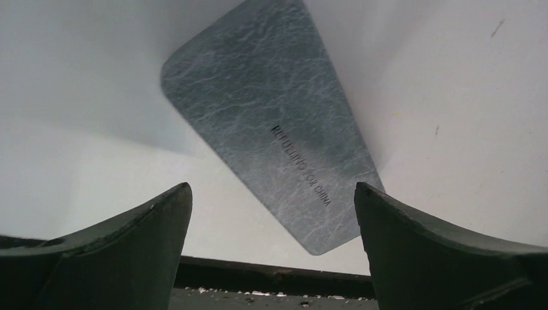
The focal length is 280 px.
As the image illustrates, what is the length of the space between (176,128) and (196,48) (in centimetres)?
6.4

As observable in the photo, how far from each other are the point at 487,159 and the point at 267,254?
0.684 ft

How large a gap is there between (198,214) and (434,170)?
0.193 meters

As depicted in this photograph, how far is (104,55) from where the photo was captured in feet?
0.420

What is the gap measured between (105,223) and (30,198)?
114mm

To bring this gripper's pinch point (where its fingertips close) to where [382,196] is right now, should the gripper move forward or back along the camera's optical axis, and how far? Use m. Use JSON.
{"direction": "back", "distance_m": 0.032}

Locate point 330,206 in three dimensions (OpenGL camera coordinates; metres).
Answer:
(0.034, -0.031, -0.170)

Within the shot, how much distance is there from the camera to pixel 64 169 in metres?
0.156

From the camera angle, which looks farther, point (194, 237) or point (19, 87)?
point (194, 237)

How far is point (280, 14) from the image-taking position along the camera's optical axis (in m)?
0.103

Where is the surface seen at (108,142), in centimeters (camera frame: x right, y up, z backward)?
(-9.2, 0.8, -15.3)

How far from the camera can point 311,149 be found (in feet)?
0.464

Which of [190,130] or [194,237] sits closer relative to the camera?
[190,130]

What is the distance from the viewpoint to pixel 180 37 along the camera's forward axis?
131mm

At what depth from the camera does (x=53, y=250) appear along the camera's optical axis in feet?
0.206

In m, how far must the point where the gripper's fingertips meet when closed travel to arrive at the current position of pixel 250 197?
0.055

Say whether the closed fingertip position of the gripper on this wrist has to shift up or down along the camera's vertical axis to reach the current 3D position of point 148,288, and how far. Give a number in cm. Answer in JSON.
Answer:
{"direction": "down", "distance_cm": 2.9}

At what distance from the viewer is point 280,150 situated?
13.7cm

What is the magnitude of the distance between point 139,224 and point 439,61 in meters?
0.185

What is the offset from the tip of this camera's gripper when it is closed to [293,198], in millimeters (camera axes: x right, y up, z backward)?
(12, -7, -9)

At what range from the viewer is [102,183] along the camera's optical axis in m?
0.167

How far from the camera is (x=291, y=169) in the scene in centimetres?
14.6

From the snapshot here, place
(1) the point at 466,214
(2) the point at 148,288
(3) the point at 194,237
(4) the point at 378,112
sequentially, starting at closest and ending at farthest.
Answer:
1. (2) the point at 148,288
2. (4) the point at 378,112
3. (3) the point at 194,237
4. (1) the point at 466,214

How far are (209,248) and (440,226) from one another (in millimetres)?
179

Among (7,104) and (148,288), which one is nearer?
(148,288)

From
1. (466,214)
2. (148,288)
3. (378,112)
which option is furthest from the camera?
(466,214)

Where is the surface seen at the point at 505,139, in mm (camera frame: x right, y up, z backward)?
(191, 13, -229)
